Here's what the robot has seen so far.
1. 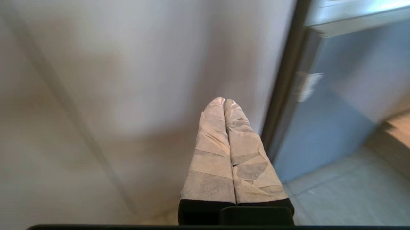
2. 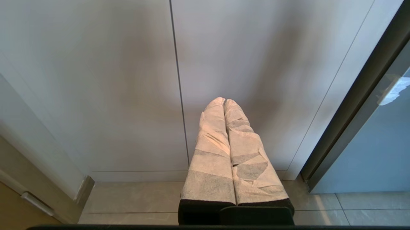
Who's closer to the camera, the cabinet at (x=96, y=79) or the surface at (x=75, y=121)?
The cabinet at (x=96, y=79) is closer.

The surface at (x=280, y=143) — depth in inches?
32.6 inches or so.

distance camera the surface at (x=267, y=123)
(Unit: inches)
It's roughly 29.2 inches from the lens.

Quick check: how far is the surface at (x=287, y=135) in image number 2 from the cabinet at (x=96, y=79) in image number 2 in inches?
Somewhere around 26.2 inches.

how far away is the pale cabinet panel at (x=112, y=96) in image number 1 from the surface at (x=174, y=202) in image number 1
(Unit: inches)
Straight line: 24.2 inches.

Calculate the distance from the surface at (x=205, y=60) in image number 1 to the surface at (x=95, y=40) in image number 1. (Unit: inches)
My estimate is 8.8 inches.

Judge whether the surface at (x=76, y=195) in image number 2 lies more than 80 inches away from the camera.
Nope

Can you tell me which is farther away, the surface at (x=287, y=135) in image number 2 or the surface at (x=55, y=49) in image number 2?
The surface at (x=287, y=135) in image number 2 sits farther back.

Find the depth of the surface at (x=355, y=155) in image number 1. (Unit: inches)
That's 44.7 inches.

